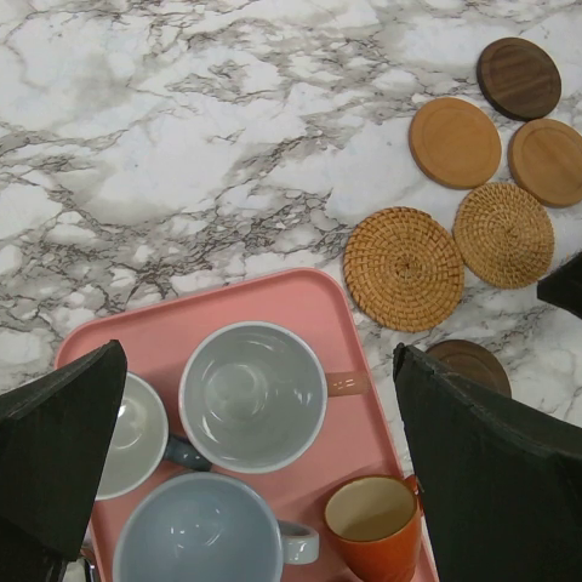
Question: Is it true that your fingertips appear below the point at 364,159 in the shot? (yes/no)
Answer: Yes.

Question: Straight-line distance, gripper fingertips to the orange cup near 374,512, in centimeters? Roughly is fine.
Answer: ~23 centimeters.

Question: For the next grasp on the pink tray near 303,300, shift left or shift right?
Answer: Right.

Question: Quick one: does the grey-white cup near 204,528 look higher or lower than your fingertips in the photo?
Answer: Lower.

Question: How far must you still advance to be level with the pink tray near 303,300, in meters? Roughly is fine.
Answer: ~0.16 meters.

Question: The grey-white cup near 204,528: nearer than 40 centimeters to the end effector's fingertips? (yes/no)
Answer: Yes.

